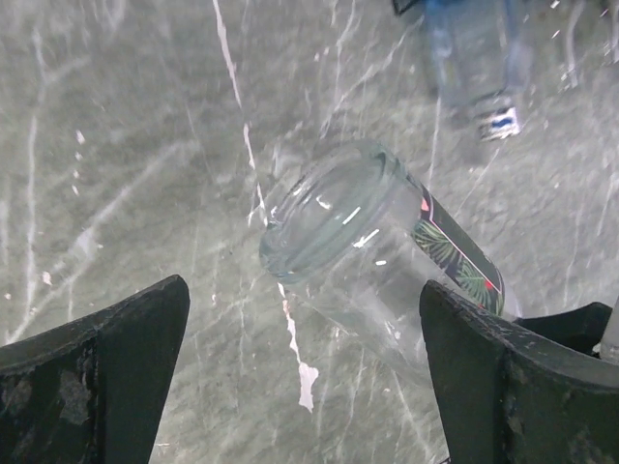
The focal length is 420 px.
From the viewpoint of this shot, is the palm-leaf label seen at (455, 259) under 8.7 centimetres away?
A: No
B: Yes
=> A: No
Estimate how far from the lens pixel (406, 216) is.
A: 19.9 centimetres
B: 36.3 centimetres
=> A: 19.9 centimetres
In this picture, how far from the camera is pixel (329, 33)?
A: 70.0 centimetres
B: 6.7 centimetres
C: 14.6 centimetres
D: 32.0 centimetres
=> D: 32.0 centimetres
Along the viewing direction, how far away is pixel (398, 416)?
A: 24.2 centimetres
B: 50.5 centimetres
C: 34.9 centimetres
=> C: 34.9 centimetres
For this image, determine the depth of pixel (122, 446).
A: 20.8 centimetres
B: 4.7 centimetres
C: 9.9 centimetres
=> C: 9.9 centimetres
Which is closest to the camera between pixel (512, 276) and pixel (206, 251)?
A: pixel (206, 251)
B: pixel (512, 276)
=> A: pixel (206, 251)
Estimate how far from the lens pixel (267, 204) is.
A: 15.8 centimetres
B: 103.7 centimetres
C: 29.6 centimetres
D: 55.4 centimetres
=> C: 29.6 centimetres
